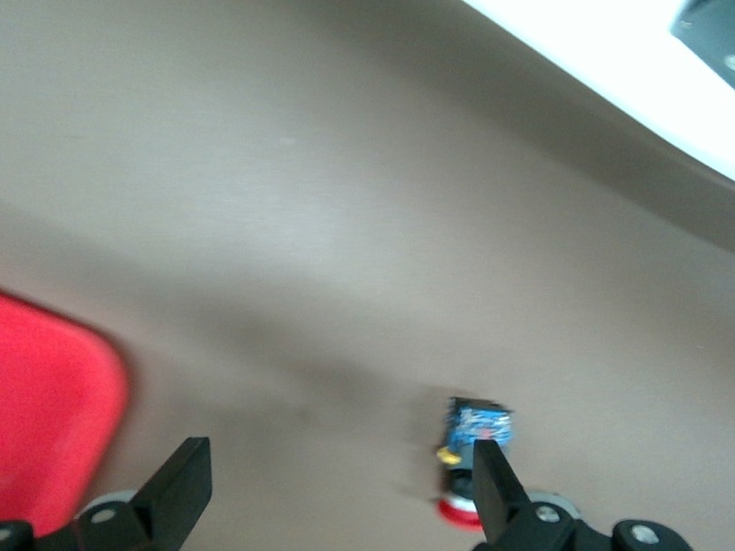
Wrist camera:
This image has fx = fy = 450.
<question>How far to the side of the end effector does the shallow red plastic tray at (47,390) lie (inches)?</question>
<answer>left 7.0 inches</answer>
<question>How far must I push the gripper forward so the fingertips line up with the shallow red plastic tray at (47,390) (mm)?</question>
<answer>90 millimeters</answer>
